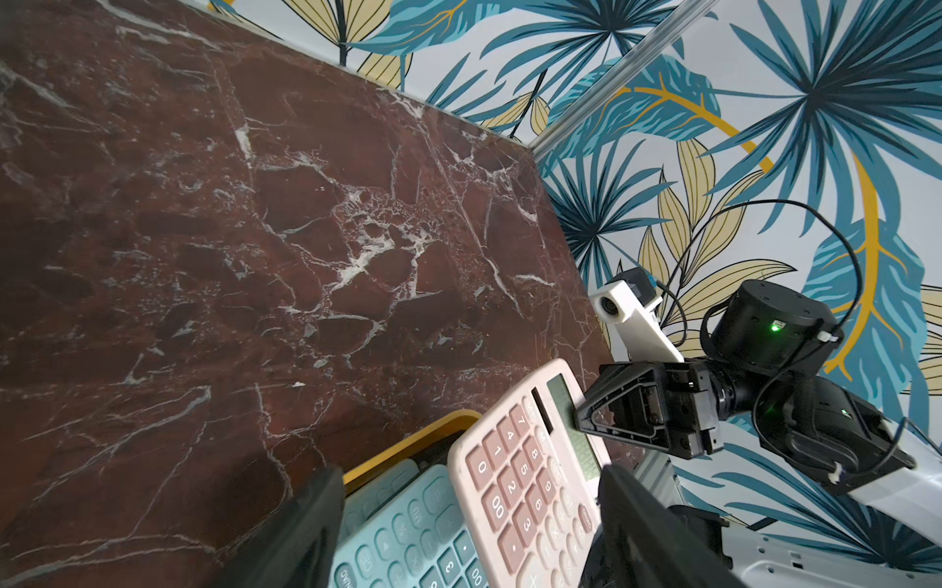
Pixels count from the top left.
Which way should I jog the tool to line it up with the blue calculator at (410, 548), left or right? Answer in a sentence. Relative to the gripper, the blue calculator at (410, 548) is on the left.
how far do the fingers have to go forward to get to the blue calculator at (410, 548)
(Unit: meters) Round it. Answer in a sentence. The fingertips would come level with the blue calculator at (410, 548) after a forward move of 0.07 meters.
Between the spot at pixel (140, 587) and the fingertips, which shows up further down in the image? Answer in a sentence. The spot at pixel (140, 587) is further down in the image.
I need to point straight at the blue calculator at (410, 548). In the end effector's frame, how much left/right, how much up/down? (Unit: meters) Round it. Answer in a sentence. To line the gripper up with the blue calculator at (410, 548) in its own frame, it should move 0.04 meters to the left and 0.16 meters down.
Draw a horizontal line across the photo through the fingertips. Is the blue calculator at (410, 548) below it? Yes.
